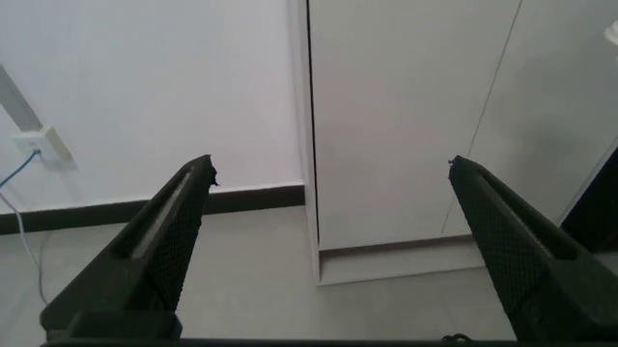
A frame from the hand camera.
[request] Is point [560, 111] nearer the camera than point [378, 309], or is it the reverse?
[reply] Point [560, 111].
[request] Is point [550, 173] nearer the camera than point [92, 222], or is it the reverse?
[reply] Point [550, 173].
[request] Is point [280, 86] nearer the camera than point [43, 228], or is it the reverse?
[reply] Point [280, 86].
